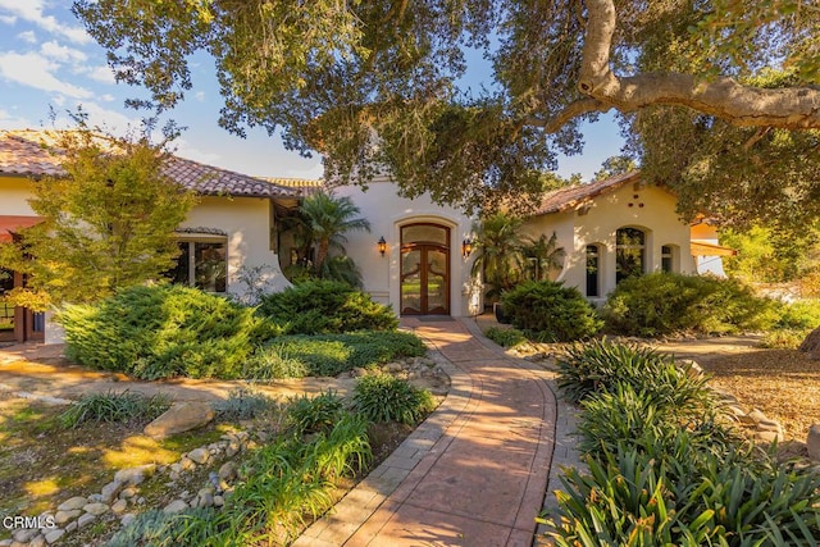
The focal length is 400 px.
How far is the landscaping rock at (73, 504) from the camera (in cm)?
403.9
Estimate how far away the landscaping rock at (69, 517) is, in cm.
385.9
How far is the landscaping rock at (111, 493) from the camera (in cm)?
425.4
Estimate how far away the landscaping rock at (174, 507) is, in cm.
393.6
